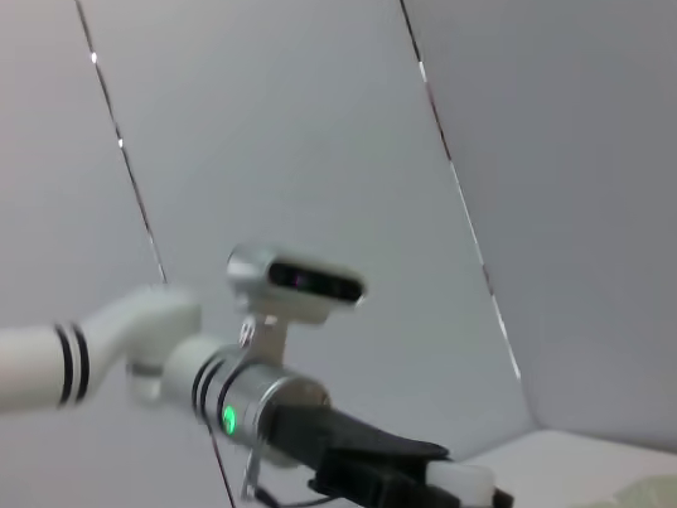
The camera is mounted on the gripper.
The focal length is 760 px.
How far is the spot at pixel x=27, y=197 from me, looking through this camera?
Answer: About 85 centimeters
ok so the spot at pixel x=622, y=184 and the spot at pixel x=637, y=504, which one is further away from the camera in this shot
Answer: The spot at pixel x=622, y=184
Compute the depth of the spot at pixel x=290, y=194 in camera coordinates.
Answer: About 94 centimeters
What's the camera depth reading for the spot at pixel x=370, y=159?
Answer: About 98 centimeters
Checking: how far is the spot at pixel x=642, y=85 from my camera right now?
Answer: About 71 centimeters
